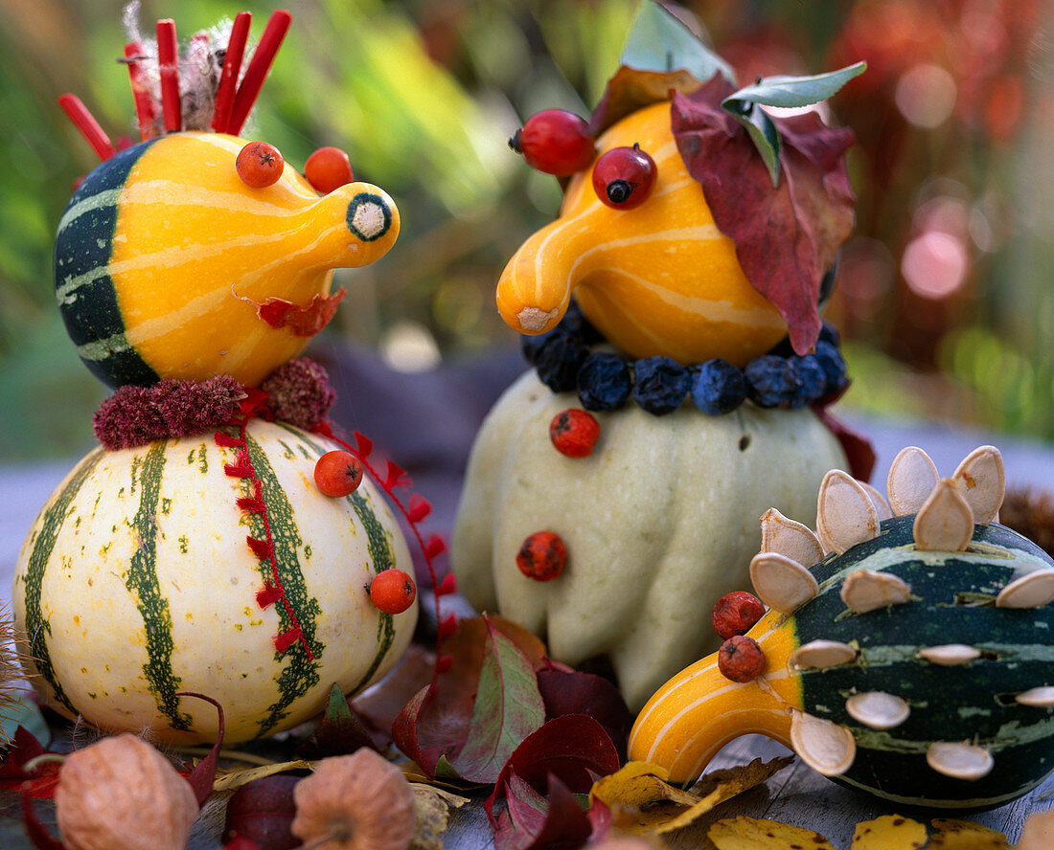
1. At what distance from the camera does the white pumpkin seed @ (844,513) appear?
Depth: 0.354 m.
2. At what distance from the camera does the pumpkin figure @ (208,428) appear?
Estimated at 0.380 m.
3. The orange and green striped gourd head @ (203,261) is how far from the camera?
It's 0.368 m away.
4. Tell me the distance from the viewpoint to the dark berry garland.
About 0.412 m.
5. Distance from camera to the point at (257,463) minus distance to the point at (904,690): what is it?
Looks like 0.049 m.
6. Estimate how far the orange and green striped gourd head @ (203,261) lies from the pumpkin figure @ (208,428) in the physical scene.
Estimated: 0.045 m.
